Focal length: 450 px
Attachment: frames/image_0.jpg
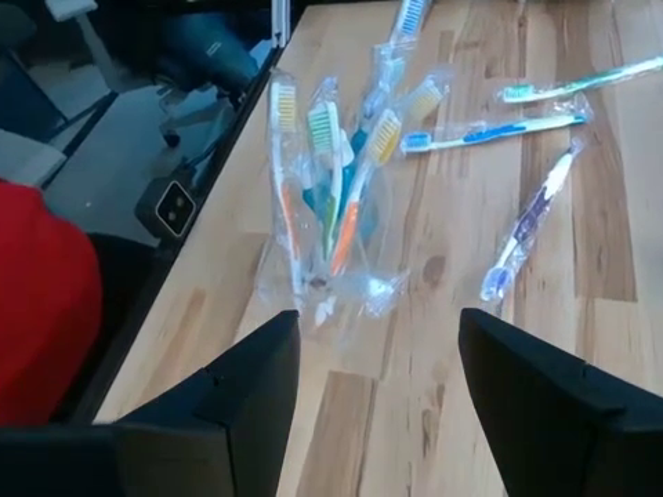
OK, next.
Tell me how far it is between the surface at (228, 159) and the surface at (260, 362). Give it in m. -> 0.467 meters
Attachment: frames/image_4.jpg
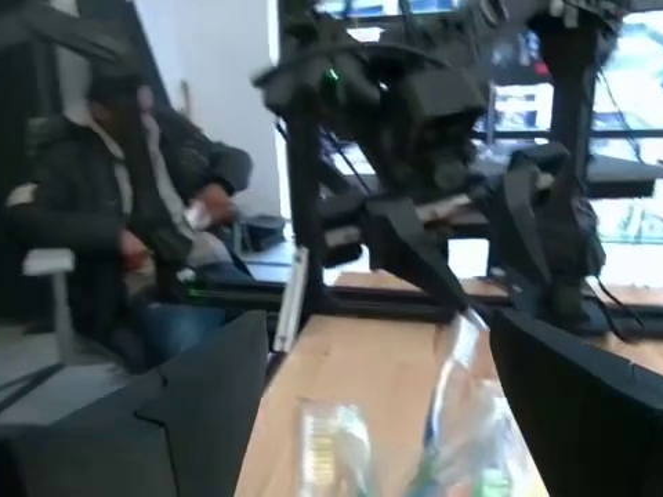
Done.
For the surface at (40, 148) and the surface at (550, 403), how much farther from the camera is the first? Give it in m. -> 1.229 meters
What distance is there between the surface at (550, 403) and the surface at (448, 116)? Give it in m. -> 0.220 meters
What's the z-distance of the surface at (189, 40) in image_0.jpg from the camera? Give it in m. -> 1.164 meters
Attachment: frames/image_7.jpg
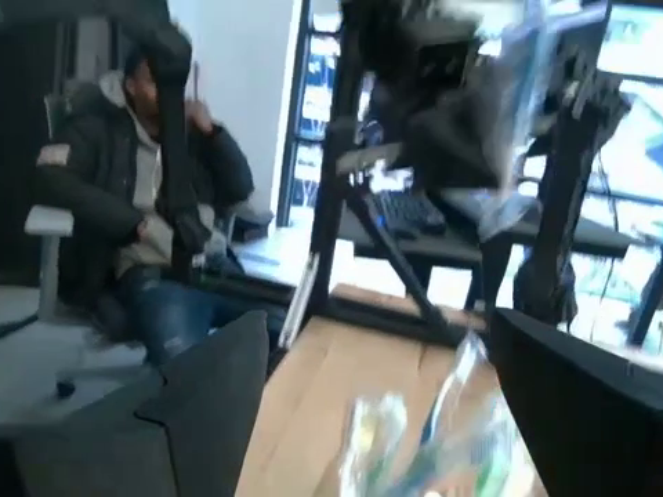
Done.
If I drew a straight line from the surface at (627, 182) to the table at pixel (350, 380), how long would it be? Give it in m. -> 3.489 meters
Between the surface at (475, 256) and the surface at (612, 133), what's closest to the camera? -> the surface at (612, 133)
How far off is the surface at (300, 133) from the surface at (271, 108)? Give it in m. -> 0.309 meters
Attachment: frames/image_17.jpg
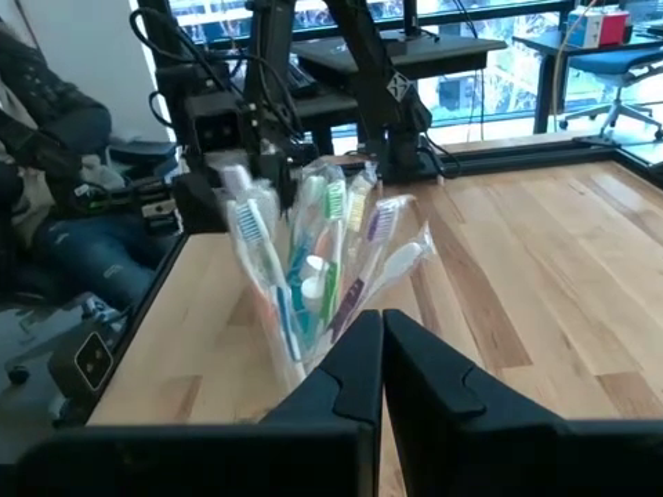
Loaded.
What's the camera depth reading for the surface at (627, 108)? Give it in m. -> 3.093 meters
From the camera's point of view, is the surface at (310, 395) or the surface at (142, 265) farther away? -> the surface at (142, 265)
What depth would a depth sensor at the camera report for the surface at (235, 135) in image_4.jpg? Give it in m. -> 3.322 meters
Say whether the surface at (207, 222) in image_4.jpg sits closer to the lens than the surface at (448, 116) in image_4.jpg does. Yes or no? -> no
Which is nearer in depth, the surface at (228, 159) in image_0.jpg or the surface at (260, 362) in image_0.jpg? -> the surface at (260, 362) in image_0.jpg
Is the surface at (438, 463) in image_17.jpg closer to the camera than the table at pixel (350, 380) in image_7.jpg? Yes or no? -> yes
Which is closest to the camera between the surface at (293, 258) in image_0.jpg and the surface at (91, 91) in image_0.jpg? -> the surface at (293, 258) in image_0.jpg
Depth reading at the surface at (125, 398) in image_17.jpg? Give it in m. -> 0.421 meters
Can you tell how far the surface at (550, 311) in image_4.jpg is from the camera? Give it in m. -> 0.611 meters
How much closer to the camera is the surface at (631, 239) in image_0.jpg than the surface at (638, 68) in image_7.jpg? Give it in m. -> 2.719 meters
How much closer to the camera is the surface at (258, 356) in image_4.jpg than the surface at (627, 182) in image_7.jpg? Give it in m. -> 3.141 meters
